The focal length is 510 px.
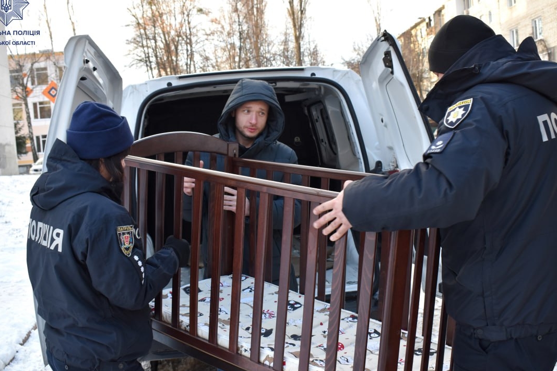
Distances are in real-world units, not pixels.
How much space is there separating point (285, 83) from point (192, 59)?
1929 cm

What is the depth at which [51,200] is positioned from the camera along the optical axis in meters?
1.97

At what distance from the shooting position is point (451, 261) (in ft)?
5.84

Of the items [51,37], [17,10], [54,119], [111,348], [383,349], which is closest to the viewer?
[383,349]

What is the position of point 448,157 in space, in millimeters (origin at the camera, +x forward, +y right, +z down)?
(1500, 509, -83)

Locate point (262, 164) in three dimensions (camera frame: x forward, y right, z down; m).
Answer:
(3.02, -0.09, -0.12)

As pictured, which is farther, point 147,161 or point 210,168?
point 210,168

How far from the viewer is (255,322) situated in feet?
6.49

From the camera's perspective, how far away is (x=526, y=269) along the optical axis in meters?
1.64

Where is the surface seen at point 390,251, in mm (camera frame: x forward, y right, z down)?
(1627, 365, 214)

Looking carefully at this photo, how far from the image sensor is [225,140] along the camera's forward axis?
312cm

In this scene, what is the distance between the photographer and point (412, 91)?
3.24m

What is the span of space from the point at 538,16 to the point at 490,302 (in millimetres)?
37412

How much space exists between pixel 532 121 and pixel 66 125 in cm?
249

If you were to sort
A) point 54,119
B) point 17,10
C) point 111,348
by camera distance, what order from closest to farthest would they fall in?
point 111,348
point 54,119
point 17,10

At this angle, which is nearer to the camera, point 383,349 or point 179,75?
point 383,349

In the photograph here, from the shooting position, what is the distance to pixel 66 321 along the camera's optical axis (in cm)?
197

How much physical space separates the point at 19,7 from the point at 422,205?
1993 cm

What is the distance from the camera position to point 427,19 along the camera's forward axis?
51.1 meters

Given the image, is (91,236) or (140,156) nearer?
(91,236)

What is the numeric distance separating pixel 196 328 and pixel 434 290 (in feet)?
3.41

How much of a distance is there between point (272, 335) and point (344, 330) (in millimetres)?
322

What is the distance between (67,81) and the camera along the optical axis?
3082mm
